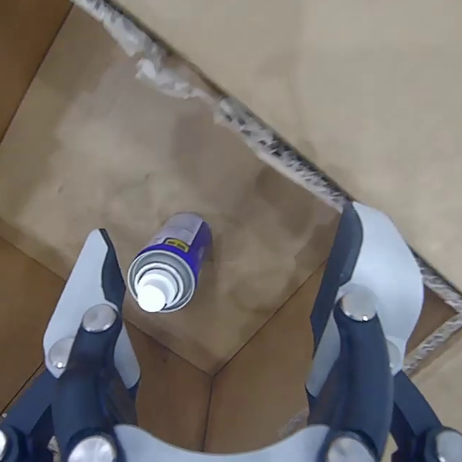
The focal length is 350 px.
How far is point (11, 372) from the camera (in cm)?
22.5
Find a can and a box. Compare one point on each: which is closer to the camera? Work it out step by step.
Can: at (170, 262), depth ≈ 20.9 cm
Box: at (363, 12), depth ≈ 10.8 cm
Compare the depths: 10.8 < 20.9
Closer: box
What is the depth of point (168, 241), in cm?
22.8
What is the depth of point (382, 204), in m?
0.14
